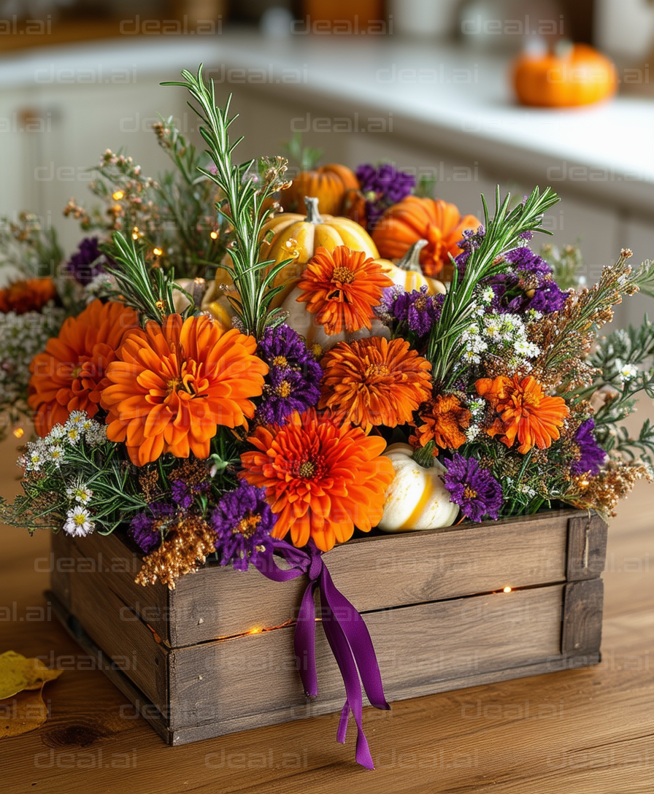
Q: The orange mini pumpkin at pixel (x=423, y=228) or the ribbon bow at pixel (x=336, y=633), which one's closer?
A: The ribbon bow.
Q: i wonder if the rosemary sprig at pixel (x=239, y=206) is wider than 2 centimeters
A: Yes.
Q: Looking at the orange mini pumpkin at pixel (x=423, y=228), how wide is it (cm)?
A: Roughly 8.0 centimeters.
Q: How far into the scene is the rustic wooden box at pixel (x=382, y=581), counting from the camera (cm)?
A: Roughly 99.9 centimeters.
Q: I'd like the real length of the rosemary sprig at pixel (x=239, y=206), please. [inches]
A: Roughly 6.9 inches.
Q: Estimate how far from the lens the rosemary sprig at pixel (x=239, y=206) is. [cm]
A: Roughly 97.1 centimeters.
